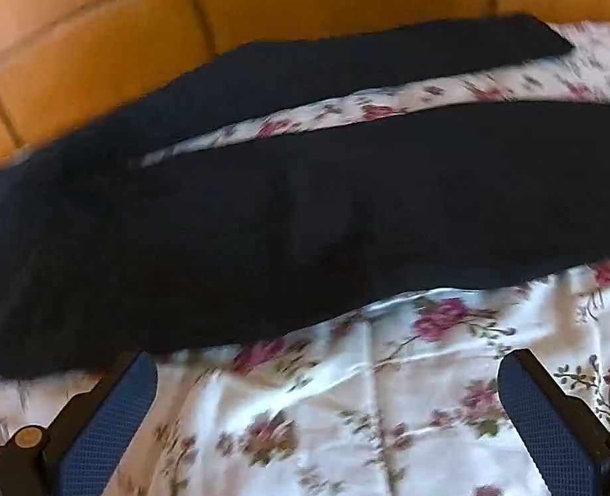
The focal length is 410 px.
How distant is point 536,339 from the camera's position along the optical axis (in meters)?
0.17

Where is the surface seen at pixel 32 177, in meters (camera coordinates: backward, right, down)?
(-0.378, -0.305, -0.074)

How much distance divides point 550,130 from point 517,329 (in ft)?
0.58

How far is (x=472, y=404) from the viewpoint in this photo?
6.39 inches

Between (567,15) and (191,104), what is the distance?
0.52 meters

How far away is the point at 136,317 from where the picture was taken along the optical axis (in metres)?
0.24

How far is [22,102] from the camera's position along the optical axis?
51.2 cm

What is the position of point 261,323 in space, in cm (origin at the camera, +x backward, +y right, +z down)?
(-21.3, -2.3, 4.0)

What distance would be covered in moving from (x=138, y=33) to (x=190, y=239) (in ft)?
1.21

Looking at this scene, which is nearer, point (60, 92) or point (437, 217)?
point (437, 217)

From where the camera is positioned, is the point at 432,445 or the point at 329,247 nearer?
the point at 432,445

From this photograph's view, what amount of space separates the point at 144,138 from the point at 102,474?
14.25 inches

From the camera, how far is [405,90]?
0.34 meters

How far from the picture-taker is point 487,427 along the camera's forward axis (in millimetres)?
153

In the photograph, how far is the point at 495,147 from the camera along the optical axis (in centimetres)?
26.2

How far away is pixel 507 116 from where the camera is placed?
0.28 meters

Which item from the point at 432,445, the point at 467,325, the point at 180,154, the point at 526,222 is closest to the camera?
the point at 432,445

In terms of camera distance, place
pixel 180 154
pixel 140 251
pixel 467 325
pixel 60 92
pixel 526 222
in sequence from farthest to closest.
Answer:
pixel 60 92
pixel 180 154
pixel 140 251
pixel 526 222
pixel 467 325

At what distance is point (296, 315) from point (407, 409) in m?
0.07

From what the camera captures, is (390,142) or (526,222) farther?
(390,142)

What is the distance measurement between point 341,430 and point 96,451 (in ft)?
0.40

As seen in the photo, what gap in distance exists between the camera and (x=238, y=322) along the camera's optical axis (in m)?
0.22

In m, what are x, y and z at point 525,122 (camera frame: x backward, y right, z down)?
(-0.271, 0.170, -0.095)
